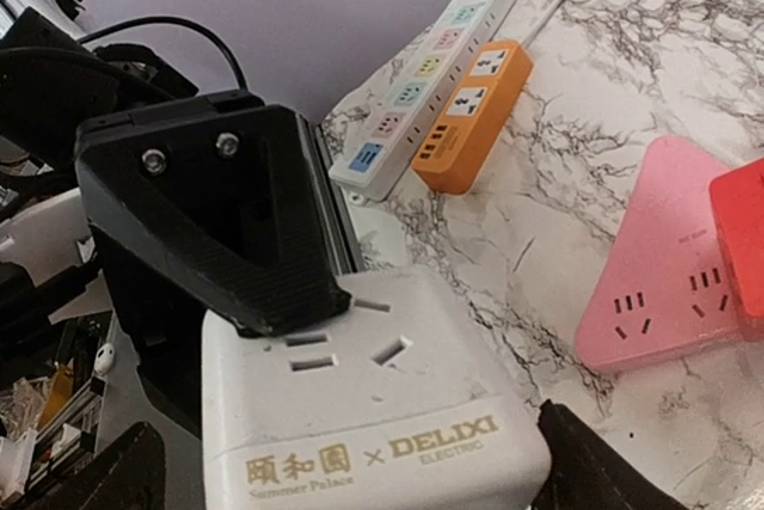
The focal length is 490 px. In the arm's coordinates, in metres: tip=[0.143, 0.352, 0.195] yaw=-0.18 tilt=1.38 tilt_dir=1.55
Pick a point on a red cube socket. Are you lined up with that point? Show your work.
Red cube socket: at (754, 197)
Spot straight below the gripper: (340, 450)
Offset right in the image ≈ 0.129 m
Offset up in the image ≈ 0.066 m
Image right, in the arm's axes = (cos(yaw), sin(yaw)) = (cos(-0.18), sin(-0.18)) = (0.984, -0.179)
Image up, in the arm's axes = (-sin(yaw), cos(yaw)) = (0.179, 0.984)
Move = offset right × image right + offset up × image up = 0.129 × (0.984, -0.179) + 0.066 × (0.179, 0.984) = (0.139, 0.042) m
Target = tip + move = (0.143, 0.352) + (0.139, 0.042) = (0.282, 0.394) m
Length of the move = √(0.139² + 0.042²) = 0.145 m
Lined up (within 0.02 m)? 0.145 ≥ 0.02, so no
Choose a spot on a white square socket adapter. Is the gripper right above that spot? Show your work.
White square socket adapter: at (372, 426)
Spot straight below the gripper: (340, 450)
Offset right in the image ≈ 0.023 m
Offset up in the image ≈ -0.007 m (measured in the arm's xy plane; from this camera angle, the point appears above the landing spot)
Image right, in the arm's axes = (cos(yaw), sin(yaw)) = (cos(-0.18), sin(-0.18)) = (0.984, -0.179)
Image up, in the arm's axes = (-sin(yaw), cos(yaw)) = (0.179, 0.984)
Move = offset right × image right + offset up × image up = 0.023 × (0.984, -0.179) + (-0.007) × (0.179, 0.984) = (0.021, -0.011) m
Target = tip + move = (0.143, 0.352) + (0.021, -0.011) = (0.164, 0.341) m
Length of the move = √(0.021² + (-0.011)²) = 0.024 m
Lined up (within 0.02 m)? 0.024 ≥ 0.02, so no
